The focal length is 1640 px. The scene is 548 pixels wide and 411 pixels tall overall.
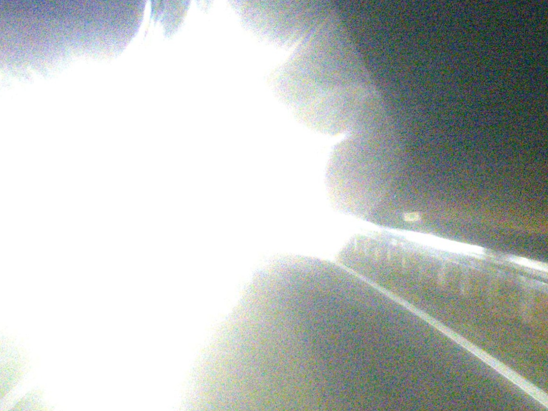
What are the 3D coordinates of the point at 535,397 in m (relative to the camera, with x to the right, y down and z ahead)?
(1.84, 1.34, 11.49)

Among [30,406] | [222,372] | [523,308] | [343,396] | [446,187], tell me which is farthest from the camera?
[446,187]

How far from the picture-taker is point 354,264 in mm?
29675

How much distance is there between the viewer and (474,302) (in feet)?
63.9

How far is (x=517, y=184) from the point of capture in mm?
29824

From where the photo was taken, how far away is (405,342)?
1516cm

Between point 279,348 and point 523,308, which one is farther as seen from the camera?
point 523,308

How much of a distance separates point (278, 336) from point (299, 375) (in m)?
3.01

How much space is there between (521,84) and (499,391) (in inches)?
1174

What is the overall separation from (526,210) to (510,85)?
1485 centimetres

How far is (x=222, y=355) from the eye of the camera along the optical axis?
14.2 metres

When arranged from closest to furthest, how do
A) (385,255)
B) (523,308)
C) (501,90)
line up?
(523,308), (385,255), (501,90)

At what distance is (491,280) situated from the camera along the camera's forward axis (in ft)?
74.2

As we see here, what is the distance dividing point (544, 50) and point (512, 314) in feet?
58.7

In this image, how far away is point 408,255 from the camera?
99.1ft

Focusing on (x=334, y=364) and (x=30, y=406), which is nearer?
(x=30, y=406)

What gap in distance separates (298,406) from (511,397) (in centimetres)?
162

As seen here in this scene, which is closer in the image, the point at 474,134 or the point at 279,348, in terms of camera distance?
the point at 279,348

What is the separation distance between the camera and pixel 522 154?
3552 cm

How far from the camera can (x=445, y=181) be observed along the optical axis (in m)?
41.1

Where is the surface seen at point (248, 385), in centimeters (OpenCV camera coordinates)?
(-19, 133, 1220)

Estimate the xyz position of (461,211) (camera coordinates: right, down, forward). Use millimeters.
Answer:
(3649, 125, 31901)

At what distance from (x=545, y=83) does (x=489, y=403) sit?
24.6m
